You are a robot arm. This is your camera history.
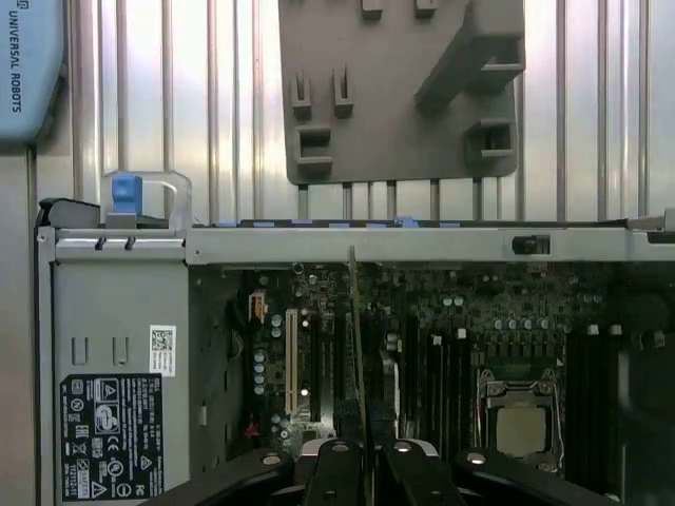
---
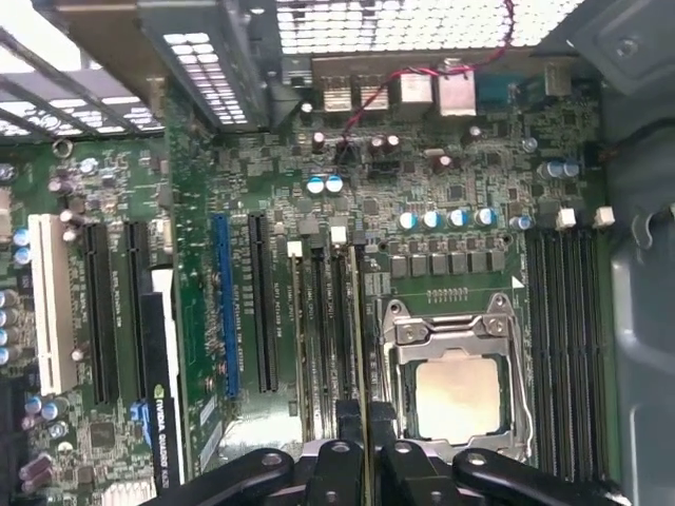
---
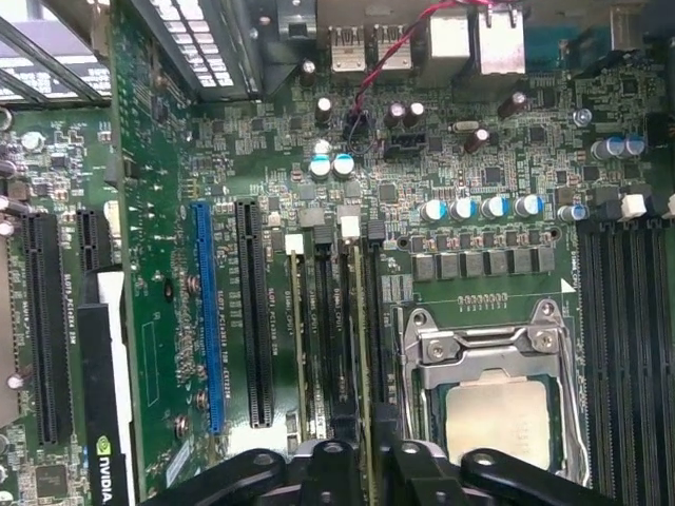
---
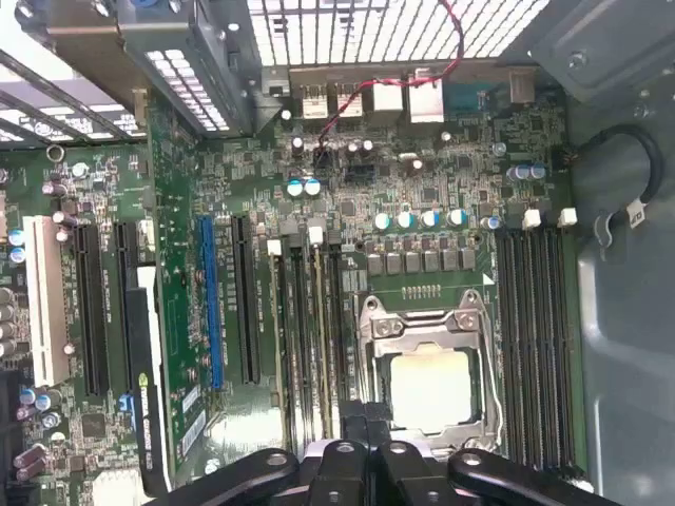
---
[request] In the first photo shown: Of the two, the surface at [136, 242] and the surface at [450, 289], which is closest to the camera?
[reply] The closer one is the surface at [136, 242].
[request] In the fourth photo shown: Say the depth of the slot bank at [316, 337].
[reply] Maybe 9.0 inches.
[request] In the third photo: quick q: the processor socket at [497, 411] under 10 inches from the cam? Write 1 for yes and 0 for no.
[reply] 1
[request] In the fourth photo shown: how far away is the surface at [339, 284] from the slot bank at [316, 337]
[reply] It comes to 1.2 inches.
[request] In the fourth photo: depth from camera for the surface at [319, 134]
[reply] The surface at [319, 134] sits about 9.0 inches away.
